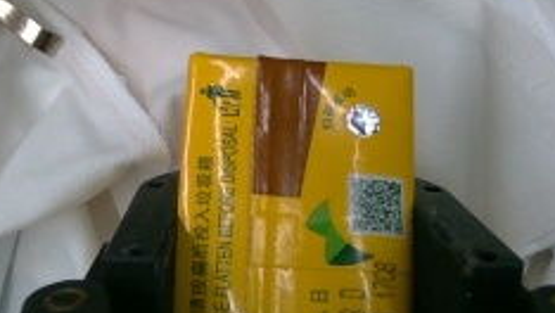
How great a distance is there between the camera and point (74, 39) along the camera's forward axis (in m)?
0.179

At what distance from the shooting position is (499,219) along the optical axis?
0.153 metres

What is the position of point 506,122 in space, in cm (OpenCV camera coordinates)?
(6.7, -1.0, 15.9)

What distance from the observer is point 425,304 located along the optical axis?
2.84 inches

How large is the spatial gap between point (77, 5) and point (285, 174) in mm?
145

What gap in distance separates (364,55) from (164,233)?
12.7 cm

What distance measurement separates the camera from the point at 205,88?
8.0 cm

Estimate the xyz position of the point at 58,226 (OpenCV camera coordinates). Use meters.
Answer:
(-0.074, 0.024, 0.168)

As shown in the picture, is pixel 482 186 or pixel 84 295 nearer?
pixel 84 295

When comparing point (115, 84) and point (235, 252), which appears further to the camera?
point (115, 84)

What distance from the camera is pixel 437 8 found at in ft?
0.576

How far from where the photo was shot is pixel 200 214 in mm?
74

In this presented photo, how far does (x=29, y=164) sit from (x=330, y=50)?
10.8cm

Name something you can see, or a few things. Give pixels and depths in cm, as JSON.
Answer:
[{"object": "yellow drink carton", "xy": [295, 254], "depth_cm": 7.2}]

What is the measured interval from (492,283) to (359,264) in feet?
0.057

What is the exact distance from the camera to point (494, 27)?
0.170m

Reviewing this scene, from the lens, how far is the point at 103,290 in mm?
61
